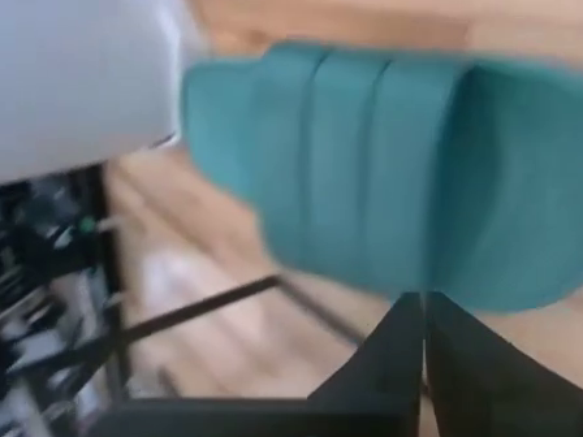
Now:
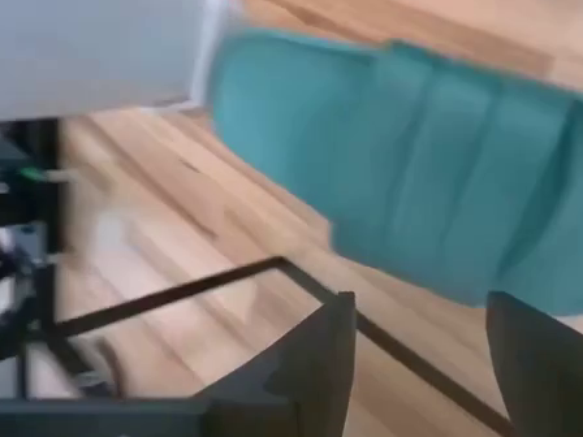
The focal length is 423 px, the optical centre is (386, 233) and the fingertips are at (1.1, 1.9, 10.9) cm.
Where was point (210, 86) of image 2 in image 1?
[187, 122]
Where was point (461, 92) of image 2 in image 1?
[343, 77]
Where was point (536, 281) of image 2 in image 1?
[486, 276]
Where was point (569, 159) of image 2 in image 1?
[496, 131]
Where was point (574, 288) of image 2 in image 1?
[523, 279]
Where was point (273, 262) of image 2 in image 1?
[270, 281]
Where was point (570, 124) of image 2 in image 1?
[481, 91]
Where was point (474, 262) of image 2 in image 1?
[397, 258]
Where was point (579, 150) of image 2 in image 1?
[503, 119]
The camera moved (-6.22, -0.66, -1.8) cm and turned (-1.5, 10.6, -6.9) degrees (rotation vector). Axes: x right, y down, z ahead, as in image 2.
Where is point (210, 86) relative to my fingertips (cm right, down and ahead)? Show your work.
Match in image 1: (187, 122)
Lens distortion: small
Without the rotation = (187, 122) rotated by (1.5, -10.6, 6.9) degrees = (97, 66)
Parallax in x = 97 - 210 = -113 px
Pixels from centre = 97 - 386 = -289 px
Depth = (focal length * move right - pixels from centre * move ahead) / parallax = (423 * (-6.22) - (-289) * (-1.8)) / (-113) = (-2631.06 - 520.2) / (-113) = -3151.26 / (-113) = 27.9 cm
Right of the camera = (x - centre x) * depth / focal length = (210 - 386) * 27.9 / 423 = -11.6 cm
Down from the camera = (y - centre y) * depth / focal length = (86 - 233) * 27.9 / 423 = -9.7 cm
From the fingertips = (right, down, depth) - fingertips = (-11.6, -9.7, 27.9) - (1.1, 1.9, 10.9) = (-12.7, -11.6, 17.0) cm
Is that point where the fingertips would close? no
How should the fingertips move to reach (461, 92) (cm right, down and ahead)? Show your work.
Match in image 1: (343, 77)
Lens distortion: small
Without the rotation = (343, 77) rotated by (1.5, -10.6, 6.9) degrees = (282, 50)
Parallax in x = 282 - 461 = -179 px
Pixels from centre = 282 - 386 = -104 px
Depth = (focal length * move right - pixels from centre * move ahead) / parallax = (423 * (-6.22) - (-104) * (-1.8)) / (-179) = (-2631.06 - 187.2) / (-179) = -2818.26 / (-179) = 15.7 cm
Right of the camera = (x - centre x) * depth / focal length = (461 - 386) * 15.7 / 423 = 2.8 cm
Down from the camera = (y - centre y) * depth / focal length = (92 - 233) * 15.7 / 423 = -5.2 cm
From the fingertips = (right, down, depth) - fingertips = (2.8, -5.2, 15.7) - (1.1, 1.9, 10.9) = (1.7, -7.1, 4.8) cm
Is that point where the fingertips would close? no
